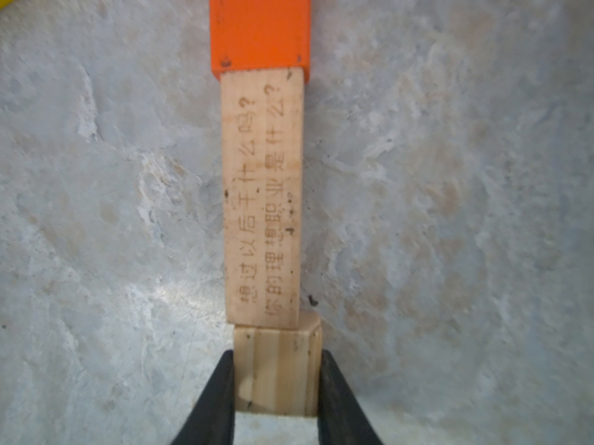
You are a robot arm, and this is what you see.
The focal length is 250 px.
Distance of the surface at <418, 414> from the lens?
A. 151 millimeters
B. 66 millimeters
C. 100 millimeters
C
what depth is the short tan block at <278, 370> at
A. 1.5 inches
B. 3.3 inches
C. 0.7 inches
B
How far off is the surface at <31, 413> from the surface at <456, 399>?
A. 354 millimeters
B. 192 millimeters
B
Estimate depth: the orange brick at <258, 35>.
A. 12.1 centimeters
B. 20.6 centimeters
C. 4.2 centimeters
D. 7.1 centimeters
D
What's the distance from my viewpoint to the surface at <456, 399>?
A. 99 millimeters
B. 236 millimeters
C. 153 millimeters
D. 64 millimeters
A
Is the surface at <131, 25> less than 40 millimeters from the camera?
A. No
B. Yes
A
